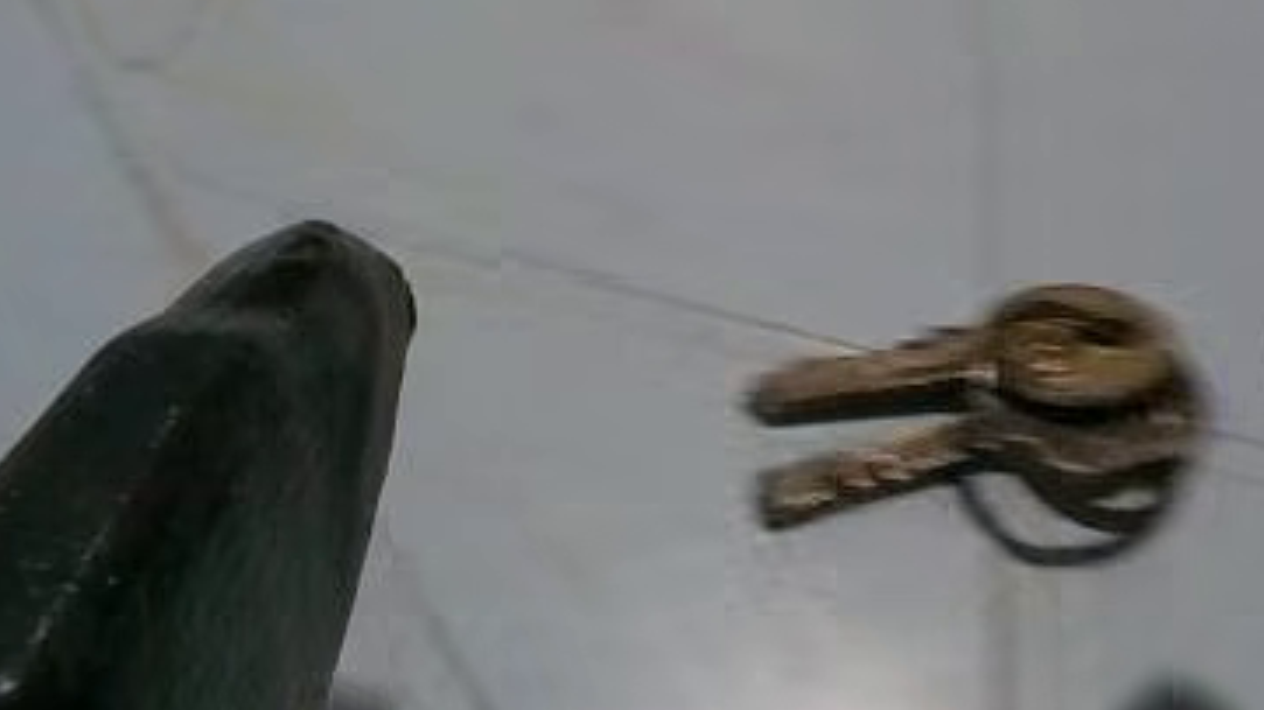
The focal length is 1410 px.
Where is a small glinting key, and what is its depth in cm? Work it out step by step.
Location: (1069, 389)
Endpoints: (751, 405), (1195, 405)
Apparent span = 1195 - 751 = 444 px
Actual span ≈ 4.8 cm
Distance from the camera = focal length * actual span / apparent span = 1410 * 4.8 / 444 = 15.2 cm
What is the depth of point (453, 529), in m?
0.14
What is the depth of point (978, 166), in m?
0.18
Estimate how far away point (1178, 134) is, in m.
0.19
